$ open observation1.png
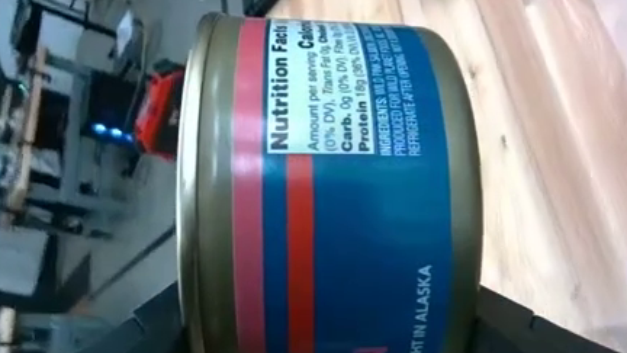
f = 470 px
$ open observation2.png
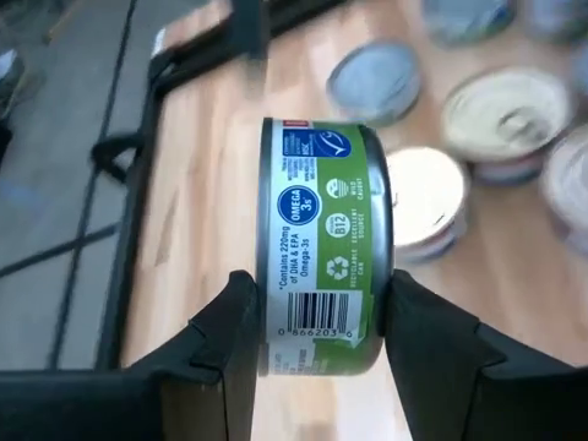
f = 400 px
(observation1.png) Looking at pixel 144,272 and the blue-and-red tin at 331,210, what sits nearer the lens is the blue-and-red tin at 331,210.
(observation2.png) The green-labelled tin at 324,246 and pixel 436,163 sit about 8.9 inches from each other.
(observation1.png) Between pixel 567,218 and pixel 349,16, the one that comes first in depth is pixel 567,218.
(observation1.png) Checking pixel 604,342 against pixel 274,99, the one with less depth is pixel 274,99.
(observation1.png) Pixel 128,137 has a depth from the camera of 142.7 inches.
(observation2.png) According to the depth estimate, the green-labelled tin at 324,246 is 3.9 inches from the camera.
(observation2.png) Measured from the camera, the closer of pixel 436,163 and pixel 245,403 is pixel 245,403.
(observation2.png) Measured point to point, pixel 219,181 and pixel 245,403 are 15.7 inches apart.
